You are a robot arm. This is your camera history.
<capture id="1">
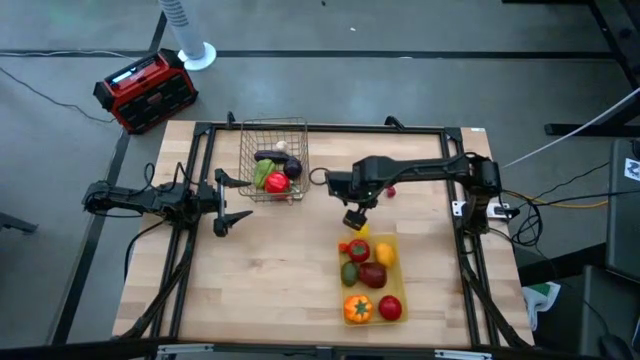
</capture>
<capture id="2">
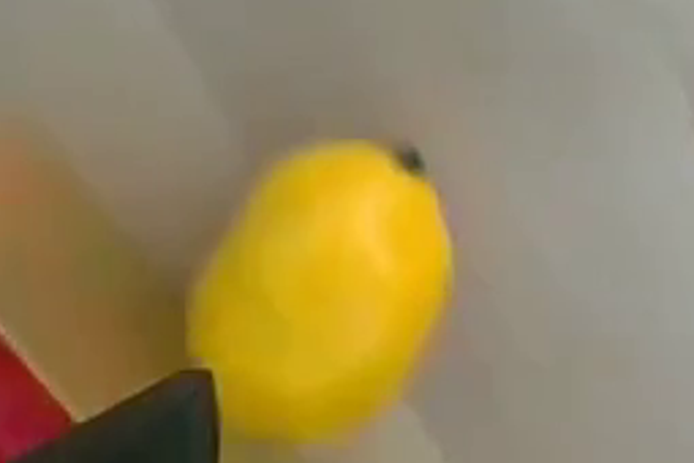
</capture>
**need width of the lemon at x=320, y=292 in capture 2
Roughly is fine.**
0.05 metres

